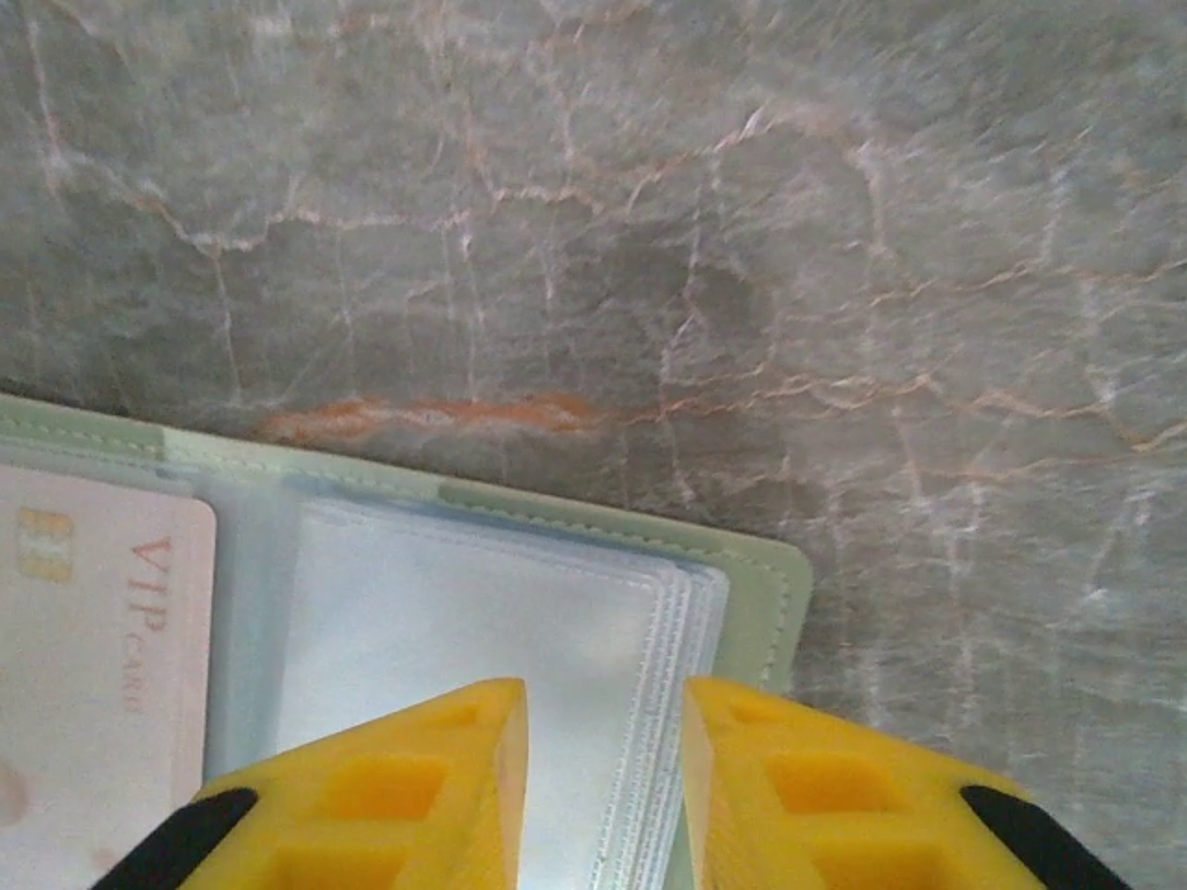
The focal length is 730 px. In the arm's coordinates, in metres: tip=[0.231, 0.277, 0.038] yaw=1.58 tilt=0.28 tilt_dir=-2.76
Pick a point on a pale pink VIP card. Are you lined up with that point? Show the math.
Pale pink VIP card: at (104, 564)
Where the gripper would land: (618, 632)
Offset right in the image: about -0.083 m
Offset up in the image: about 0.010 m
Image right, in the arm's axes = (cos(yaw), sin(yaw)) = (cos(1.58), sin(1.58)) = (-0.009, 1.000)
Image up, in the arm's axes = (-sin(yaw), cos(yaw)) = (-1.000, -0.009)
Move = offset right * image right + offset up * image up = -0.083 * (-0.009, 1.000) + 0.010 * (-1.000, -0.009) = (-0.009, -0.083) m
New position = tip + move = (0.231, 0.277) + (-0.009, -0.083) = (0.222, 0.194) m
Distance to move = sqrt((-0.009)^2 + (-0.083)^2) = 0.083 m
Lined up (within 0.02 m)? 0.083 >= 0.02, so no
